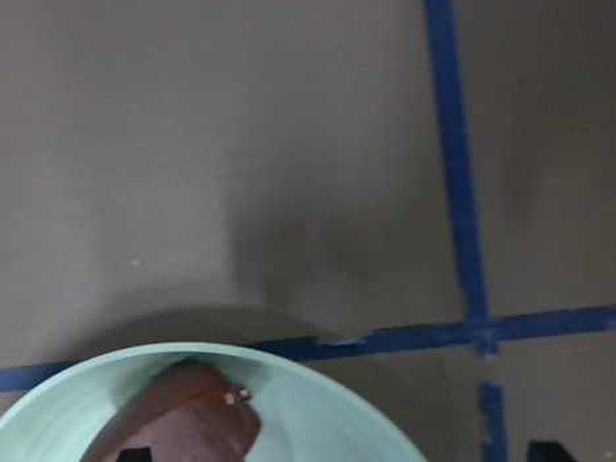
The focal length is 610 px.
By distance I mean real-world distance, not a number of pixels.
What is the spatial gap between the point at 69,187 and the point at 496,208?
162 millimetres

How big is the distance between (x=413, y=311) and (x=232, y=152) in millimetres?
93

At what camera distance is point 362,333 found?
0.785 ft

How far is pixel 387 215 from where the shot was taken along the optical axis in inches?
9.11

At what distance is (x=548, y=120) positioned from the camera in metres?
0.225

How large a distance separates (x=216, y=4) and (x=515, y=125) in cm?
11.7

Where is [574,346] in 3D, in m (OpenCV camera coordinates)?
(0.103, 0.045, 0.238)

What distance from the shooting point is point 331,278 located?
23.6 cm

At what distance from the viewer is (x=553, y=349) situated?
23.9cm

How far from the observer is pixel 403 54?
0.222 metres

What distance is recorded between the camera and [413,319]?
0.780 feet

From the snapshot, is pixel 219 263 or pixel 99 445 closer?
pixel 99 445

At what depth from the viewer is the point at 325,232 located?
23.3 cm

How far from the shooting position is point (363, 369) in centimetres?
24.2

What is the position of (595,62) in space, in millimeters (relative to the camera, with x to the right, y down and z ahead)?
(102, -60, 221)

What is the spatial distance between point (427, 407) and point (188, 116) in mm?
147

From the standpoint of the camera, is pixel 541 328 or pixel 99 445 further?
pixel 541 328

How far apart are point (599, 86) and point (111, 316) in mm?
202

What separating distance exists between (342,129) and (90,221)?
0.339 ft

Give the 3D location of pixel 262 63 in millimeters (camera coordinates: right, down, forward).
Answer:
(-17, -61, 224)
